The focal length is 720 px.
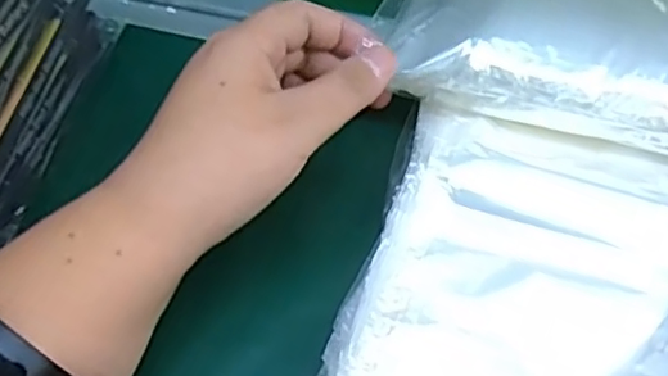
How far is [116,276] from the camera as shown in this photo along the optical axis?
248 millimetres

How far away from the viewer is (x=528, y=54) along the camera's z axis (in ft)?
0.967

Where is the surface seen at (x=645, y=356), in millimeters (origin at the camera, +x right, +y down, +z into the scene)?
(112, 61, 248)

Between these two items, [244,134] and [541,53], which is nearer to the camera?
[244,134]

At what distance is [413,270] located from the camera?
0.275m

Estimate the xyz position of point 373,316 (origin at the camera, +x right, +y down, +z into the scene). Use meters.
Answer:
(0.015, 0.047, 0.265)

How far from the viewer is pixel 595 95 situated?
28.8 centimetres

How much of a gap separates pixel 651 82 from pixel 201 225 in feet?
0.618

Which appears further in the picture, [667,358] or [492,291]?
[492,291]

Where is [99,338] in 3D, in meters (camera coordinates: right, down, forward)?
(-0.076, 0.049, 0.246)

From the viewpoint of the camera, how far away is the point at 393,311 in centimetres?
26.4

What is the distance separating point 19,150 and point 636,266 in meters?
0.270

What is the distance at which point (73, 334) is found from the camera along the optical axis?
24.0cm

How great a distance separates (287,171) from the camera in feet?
0.904

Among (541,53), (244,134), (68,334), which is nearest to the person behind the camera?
(68,334)

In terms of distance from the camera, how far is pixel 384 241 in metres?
0.289

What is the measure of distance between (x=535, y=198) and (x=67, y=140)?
9.12 inches

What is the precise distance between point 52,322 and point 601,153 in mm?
223

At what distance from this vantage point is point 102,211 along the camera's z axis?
0.256 meters

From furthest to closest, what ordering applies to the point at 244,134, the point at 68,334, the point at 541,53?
the point at 541,53
the point at 244,134
the point at 68,334

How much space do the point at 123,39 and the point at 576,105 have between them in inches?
9.63

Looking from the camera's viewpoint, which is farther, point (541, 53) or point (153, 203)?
point (541, 53)
